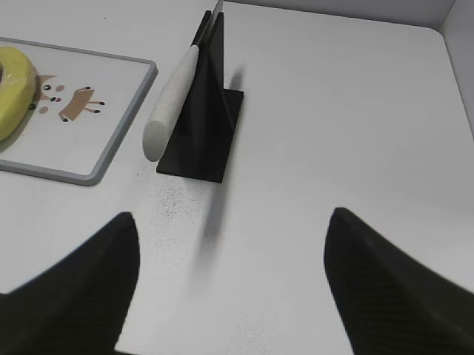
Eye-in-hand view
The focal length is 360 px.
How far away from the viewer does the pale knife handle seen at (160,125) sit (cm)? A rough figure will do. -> 27 cm
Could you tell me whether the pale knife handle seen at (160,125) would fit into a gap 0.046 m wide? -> yes
